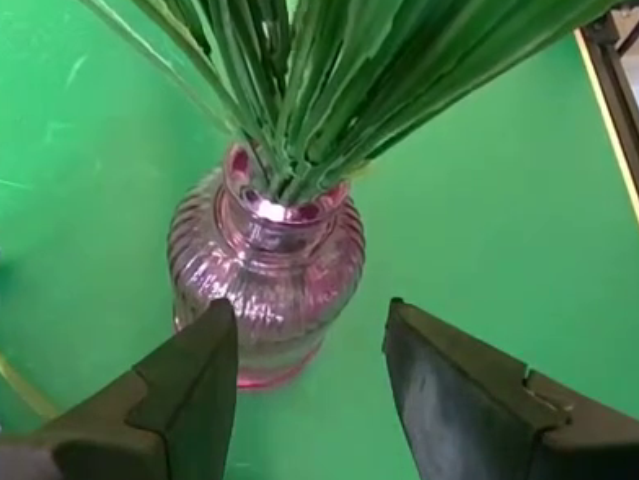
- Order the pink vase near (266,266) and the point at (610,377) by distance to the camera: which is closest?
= pink vase near (266,266)
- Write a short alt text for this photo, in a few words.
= Open gripper near a pink vase of greenery
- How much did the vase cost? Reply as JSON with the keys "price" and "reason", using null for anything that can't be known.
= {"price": null, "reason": "The photo doesn't show what the vase cost."}
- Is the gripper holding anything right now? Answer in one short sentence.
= No, the gripper's jaws are open and don't appear to be holding anything.
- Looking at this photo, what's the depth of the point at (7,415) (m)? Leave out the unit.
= 0.194
